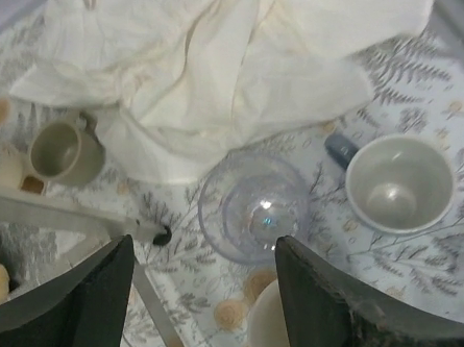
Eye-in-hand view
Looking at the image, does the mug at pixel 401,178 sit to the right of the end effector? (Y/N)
Y.

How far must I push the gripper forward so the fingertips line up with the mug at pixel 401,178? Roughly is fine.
Roughly 0.13 m.

